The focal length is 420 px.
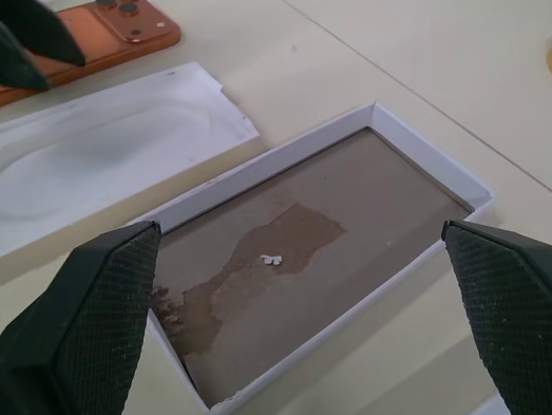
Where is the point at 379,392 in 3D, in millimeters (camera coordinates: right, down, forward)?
(42, 76, 171)

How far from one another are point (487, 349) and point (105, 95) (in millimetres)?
273

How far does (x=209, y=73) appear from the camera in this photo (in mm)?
304

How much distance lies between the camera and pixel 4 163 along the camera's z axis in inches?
9.37

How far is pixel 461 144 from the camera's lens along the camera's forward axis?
26.7 centimetres

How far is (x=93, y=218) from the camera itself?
0.218 m

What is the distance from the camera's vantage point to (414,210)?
0.759 feet

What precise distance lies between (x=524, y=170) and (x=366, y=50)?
151 mm

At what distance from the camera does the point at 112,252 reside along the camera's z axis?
75mm

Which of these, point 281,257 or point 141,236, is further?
point 281,257

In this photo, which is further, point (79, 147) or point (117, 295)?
point (79, 147)

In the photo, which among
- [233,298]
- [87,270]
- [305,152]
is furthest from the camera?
[305,152]

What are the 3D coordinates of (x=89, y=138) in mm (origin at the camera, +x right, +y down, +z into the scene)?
(-116, -43, 254)

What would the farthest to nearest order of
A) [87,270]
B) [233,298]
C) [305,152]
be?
[305,152] → [233,298] → [87,270]

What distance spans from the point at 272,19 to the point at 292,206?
0.206m

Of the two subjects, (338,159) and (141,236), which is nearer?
(141,236)

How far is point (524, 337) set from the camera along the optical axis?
7.2 centimetres

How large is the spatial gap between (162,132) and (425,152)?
0.164 meters

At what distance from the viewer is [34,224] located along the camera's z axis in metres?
0.212

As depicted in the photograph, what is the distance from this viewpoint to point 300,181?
0.241 metres

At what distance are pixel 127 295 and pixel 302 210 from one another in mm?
157

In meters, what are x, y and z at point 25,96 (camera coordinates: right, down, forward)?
(-0.165, -0.073, 0.269)
